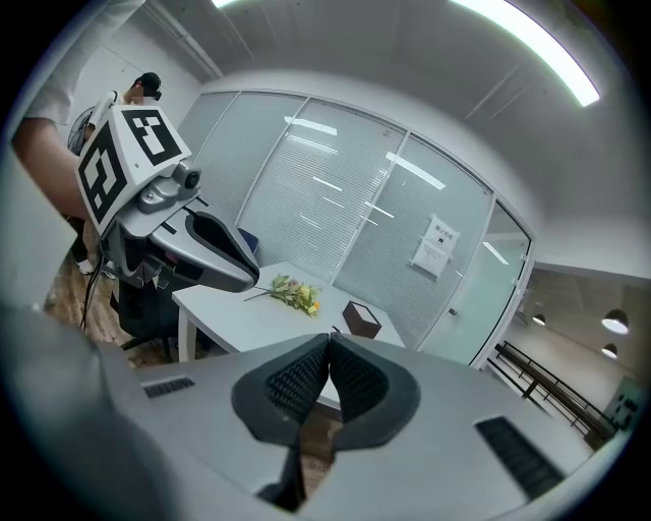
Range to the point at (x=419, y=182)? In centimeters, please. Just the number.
116.2
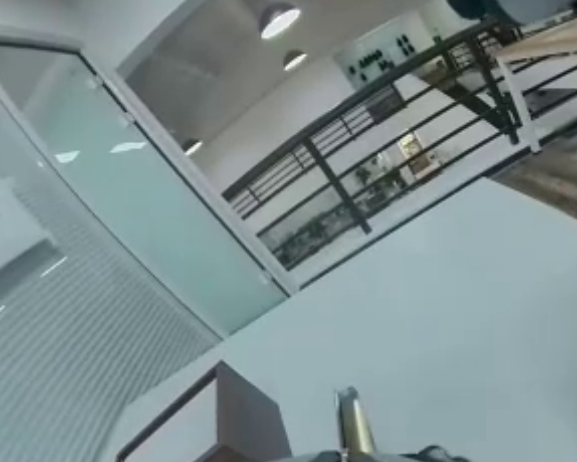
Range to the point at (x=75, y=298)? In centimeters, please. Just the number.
83.0
